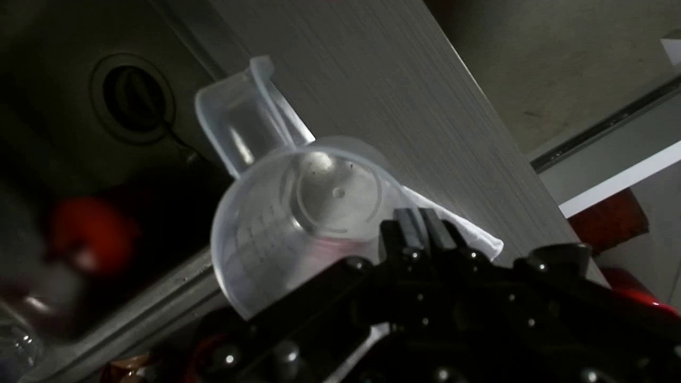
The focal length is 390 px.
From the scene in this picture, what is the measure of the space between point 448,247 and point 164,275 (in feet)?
1.06

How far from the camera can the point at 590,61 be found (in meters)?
1.09

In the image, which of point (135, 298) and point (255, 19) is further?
point (135, 298)

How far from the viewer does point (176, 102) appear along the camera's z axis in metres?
0.49

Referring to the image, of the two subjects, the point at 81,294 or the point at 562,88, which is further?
the point at 562,88

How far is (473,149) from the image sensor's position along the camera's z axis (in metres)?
0.28

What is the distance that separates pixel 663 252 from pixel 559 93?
0.79m

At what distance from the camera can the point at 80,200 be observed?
44.6 centimetres

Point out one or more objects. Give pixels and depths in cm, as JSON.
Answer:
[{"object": "sink", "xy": [59, 101], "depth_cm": 51.5}]

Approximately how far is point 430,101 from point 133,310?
1.144 ft

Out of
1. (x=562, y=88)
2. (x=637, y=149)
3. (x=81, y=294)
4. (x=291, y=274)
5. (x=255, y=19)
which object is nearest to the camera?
(x=291, y=274)

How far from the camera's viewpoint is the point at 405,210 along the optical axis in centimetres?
16.4

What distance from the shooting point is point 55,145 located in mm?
535

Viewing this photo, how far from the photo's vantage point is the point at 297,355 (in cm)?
9.2

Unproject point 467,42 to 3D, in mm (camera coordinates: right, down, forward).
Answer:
(358, -426, 1107)

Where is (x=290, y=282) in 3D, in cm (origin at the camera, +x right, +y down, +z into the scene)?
(-2.6, 4.7, 20.3)

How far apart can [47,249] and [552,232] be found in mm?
553

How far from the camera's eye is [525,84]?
3.707 ft
